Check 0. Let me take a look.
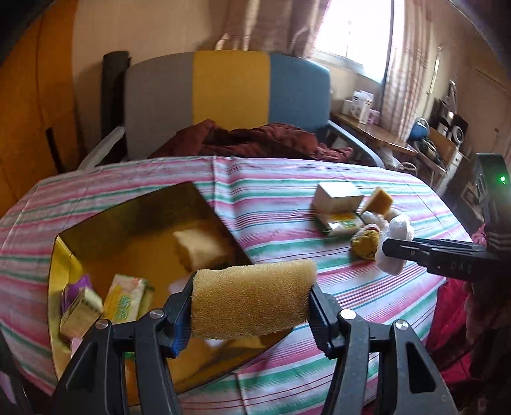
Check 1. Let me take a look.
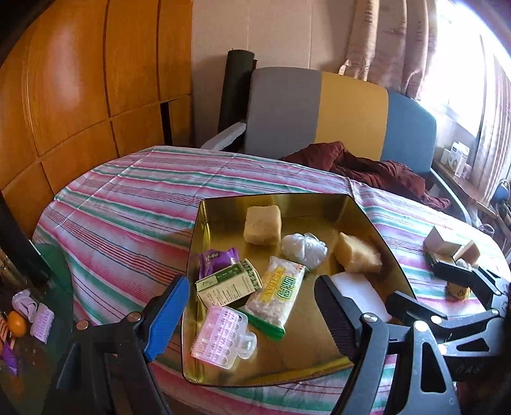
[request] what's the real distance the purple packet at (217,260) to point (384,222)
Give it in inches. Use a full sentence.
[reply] As the crow flies, the purple packet at (217,260) to point (384,222) is 14.5 in.
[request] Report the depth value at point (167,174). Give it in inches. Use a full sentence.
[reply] From the lens, point (167,174) is about 20.0 in away.
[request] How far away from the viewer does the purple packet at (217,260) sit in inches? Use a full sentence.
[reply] Looking through the camera, the purple packet at (217,260) is about 9.6 in away.
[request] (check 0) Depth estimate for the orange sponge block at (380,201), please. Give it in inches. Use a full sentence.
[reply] The distance between the lens and the orange sponge block at (380,201) is 13.6 in.
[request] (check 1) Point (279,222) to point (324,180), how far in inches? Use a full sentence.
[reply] In the real scene, point (279,222) and point (324,180) are separated by 10.1 in, point to point.
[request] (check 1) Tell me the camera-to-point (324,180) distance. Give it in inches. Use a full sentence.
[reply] Point (324,180) lies at roughly 19.6 in from the camera.
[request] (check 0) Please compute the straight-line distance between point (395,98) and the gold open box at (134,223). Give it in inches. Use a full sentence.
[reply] Measured point to point, point (395,98) and the gold open box at (134,223) are 71.0 in apart.
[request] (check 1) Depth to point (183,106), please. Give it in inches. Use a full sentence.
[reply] Measured from the camera, point (183,106) is 45.5 in away.
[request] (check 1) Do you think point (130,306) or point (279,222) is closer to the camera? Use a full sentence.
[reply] Of point (130,306) and point (279,222), the camera is closer to point (130,306).
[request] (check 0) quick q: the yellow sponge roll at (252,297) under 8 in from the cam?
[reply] Yes
